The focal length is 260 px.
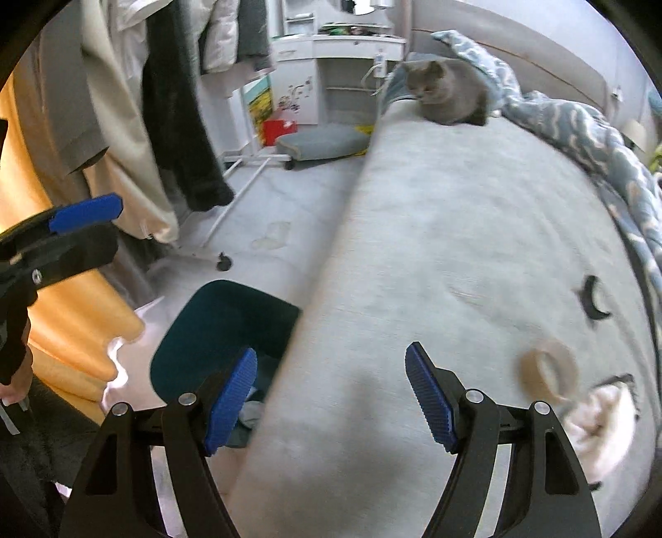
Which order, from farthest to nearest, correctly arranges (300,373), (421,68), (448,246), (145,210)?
(145,210), (421,68), (448,246), (300,373)

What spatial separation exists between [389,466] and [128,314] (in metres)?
0.770

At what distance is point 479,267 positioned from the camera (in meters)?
0.194

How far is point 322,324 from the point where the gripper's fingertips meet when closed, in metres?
0.061

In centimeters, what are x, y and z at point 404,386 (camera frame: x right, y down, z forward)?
(4.6, 6.6, 14.1)

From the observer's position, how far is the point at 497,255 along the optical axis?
7.97 inches

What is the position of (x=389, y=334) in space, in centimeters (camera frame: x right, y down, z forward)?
(4.0, 3.7, 16.7)

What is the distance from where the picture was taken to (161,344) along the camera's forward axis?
0.326 meters

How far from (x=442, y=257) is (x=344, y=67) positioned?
1623mm

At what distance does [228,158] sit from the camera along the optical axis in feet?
3.823

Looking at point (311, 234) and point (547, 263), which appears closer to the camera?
point (547, 263)

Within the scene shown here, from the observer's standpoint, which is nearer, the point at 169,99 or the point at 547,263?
the point at 547,263

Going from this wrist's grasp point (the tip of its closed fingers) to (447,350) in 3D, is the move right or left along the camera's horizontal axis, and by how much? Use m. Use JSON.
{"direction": "right", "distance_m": 0.078}

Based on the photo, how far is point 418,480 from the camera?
10.1cm

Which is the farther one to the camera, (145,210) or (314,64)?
(314,64)

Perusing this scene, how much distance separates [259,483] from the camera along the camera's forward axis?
116 millimetres

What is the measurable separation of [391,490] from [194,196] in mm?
589

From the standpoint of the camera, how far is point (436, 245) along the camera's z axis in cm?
21.5

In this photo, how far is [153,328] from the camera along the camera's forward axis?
0.651 metres

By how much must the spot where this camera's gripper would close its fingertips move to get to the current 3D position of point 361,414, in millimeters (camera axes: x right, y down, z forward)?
(17, 43, 5)

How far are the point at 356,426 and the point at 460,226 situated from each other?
0.675 feet

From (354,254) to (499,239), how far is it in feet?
0.498

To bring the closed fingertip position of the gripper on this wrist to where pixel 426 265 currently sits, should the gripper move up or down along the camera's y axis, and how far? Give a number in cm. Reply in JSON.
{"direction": "up", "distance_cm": 4.8}

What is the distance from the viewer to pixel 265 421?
153 millimetres

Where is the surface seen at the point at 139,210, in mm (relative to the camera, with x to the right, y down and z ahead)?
(-402, -145, 409)

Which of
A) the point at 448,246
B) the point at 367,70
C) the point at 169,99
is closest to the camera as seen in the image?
the point at 448,246

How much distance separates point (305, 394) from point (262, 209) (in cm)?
92.4
